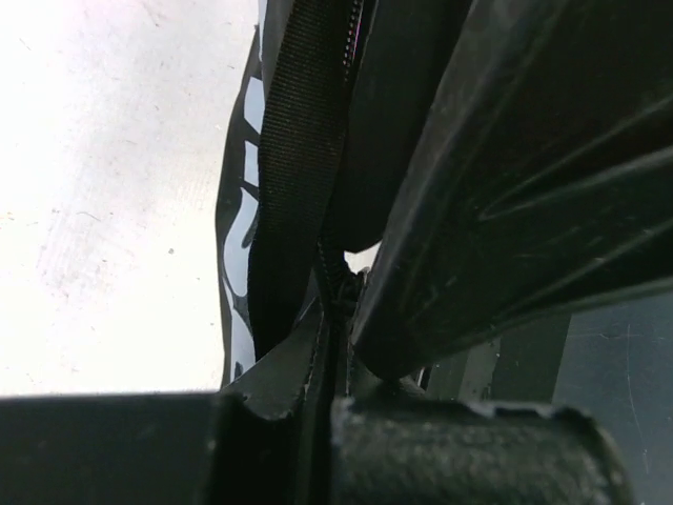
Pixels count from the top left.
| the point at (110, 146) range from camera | 37.8 centimeters. |
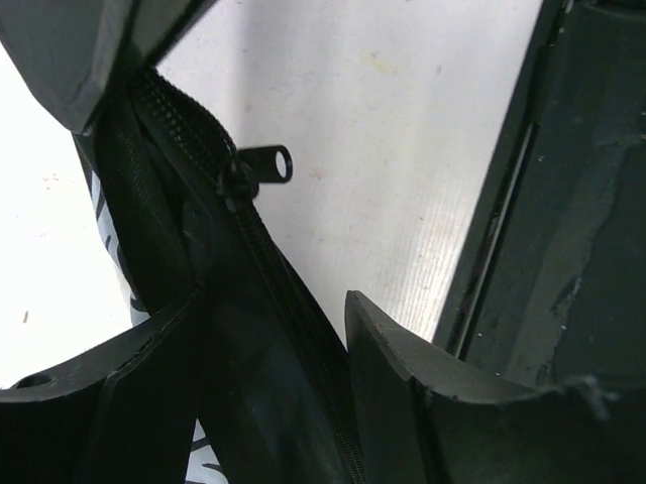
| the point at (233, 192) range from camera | 10.4 centimeters. |
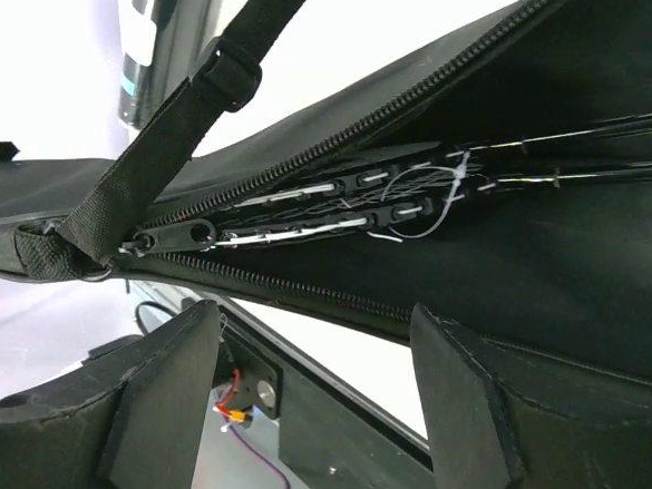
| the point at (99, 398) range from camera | 7.3 centimeters. |
